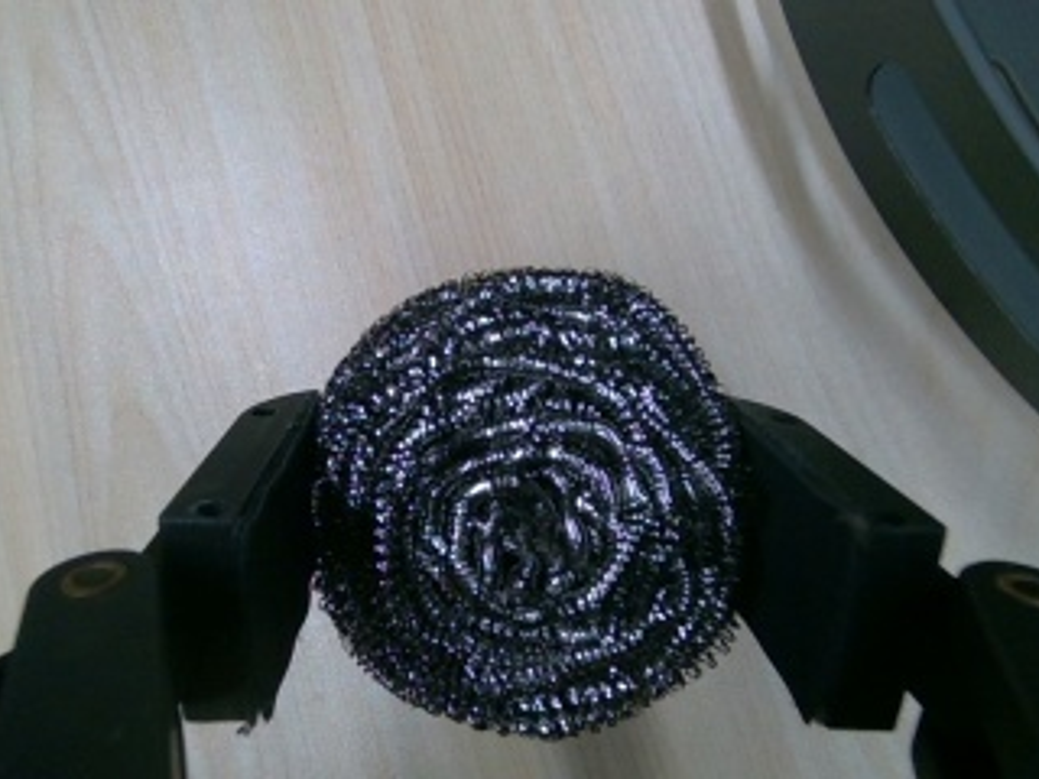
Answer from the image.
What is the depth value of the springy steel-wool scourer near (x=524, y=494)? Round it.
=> 7 centimetres
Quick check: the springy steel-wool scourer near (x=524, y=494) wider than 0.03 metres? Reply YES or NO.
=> YES
